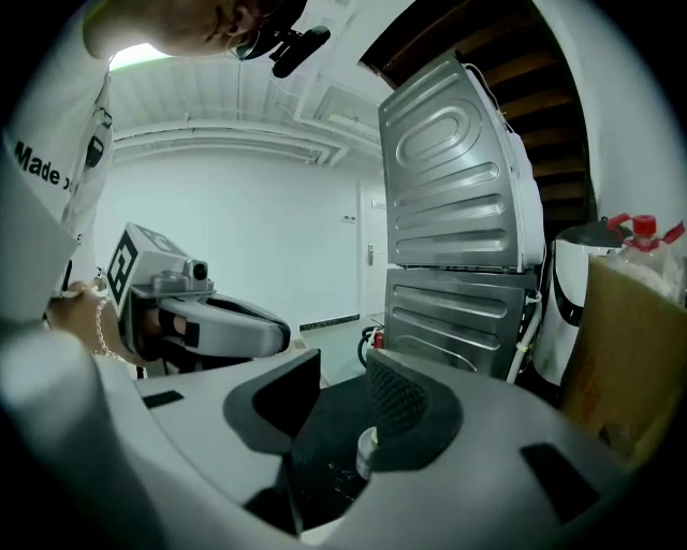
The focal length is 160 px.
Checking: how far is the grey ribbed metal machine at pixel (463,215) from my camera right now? That's 38.9 centimetres.
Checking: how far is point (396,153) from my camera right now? That's 57.2 centimetres.
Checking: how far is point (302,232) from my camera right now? That's 197.1 centimetres.
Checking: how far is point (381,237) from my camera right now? That's 253.4 centimetres.
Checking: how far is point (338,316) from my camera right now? That's 232.6 centimetres.
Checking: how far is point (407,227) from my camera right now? That's 57.2 centimetres.
